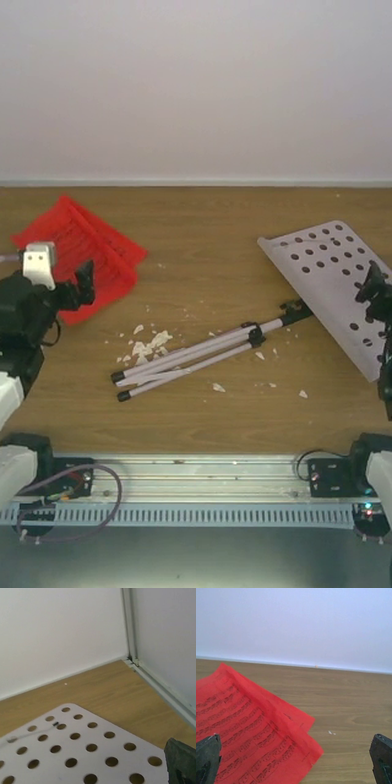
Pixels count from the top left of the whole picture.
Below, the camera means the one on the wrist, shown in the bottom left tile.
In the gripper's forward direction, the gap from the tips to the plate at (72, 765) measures 14.9 centimetres.
